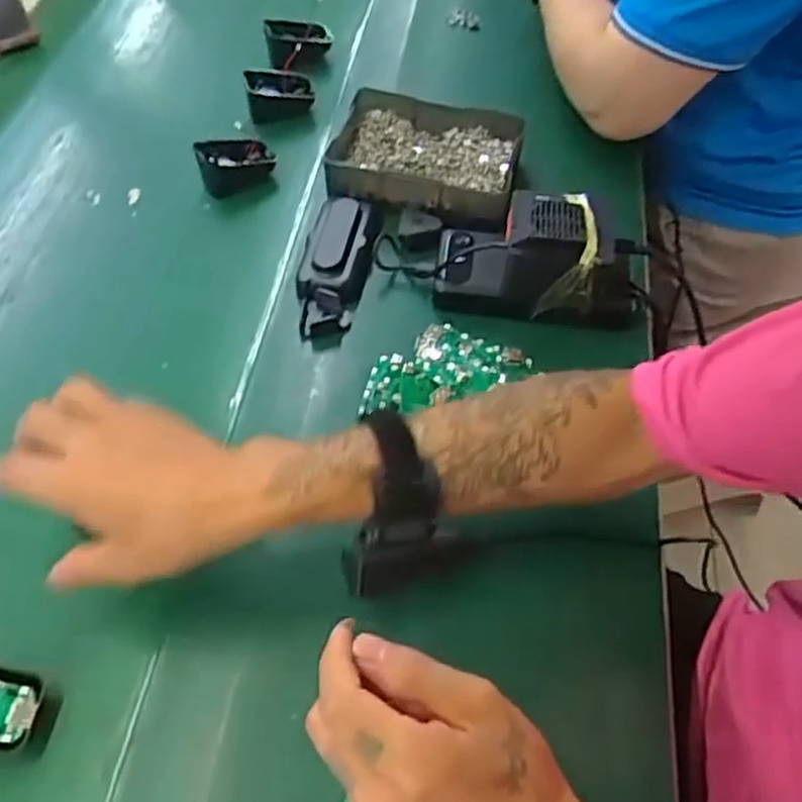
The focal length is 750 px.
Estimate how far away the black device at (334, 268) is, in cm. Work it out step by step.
Edge pixels: (355, 199), (312, 341)
Actual size ~ 12.1 cm
Apparent size = sqrt((355 - 312)**2 + (341 - 199)**2) = 148 px
Depth = focal length * actual size / apparent size = 750 * 12.1 / 148 = 61.3 cm
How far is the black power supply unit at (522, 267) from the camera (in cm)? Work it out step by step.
Edge pixels: (438, 245), (629, 264)
Actual size ~ 14.5 cm
Apparent size = sqrt((629 - 438)**2 + (264 - 245)**2) = 192 px
Depth = focal length * actual size / apparent size = 750 * 14.5 / 192 = 56.6 cm
